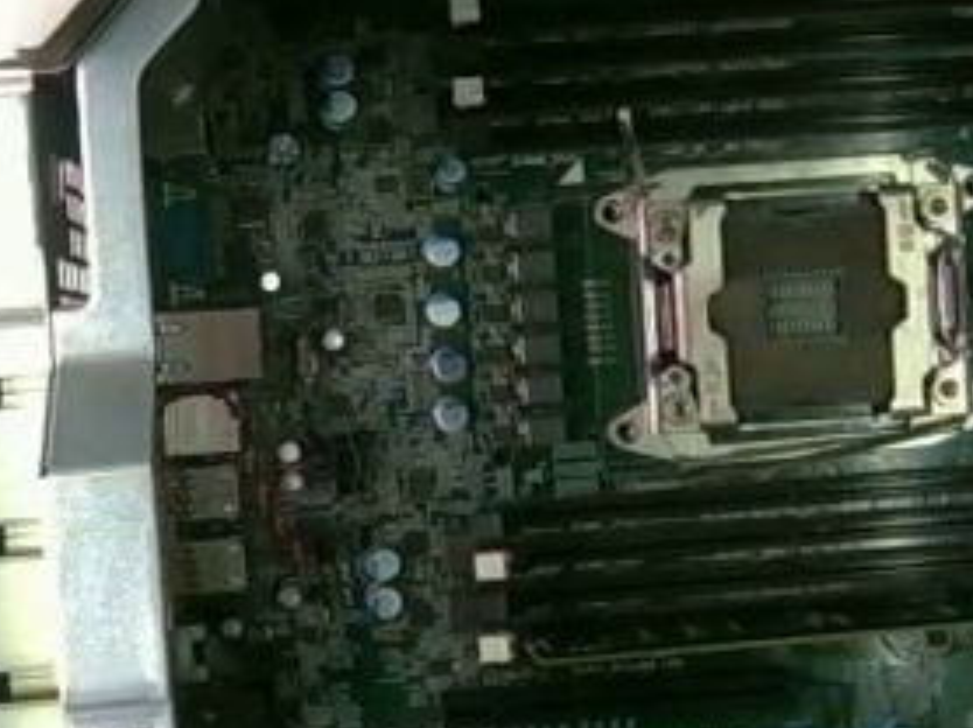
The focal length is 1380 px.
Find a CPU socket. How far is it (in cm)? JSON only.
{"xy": [803, 299], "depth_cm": 34.9}
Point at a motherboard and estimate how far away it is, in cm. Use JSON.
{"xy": [757, 397], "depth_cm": 35.0}
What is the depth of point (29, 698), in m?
0.373
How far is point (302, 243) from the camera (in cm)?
34.9
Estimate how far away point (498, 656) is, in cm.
33.4
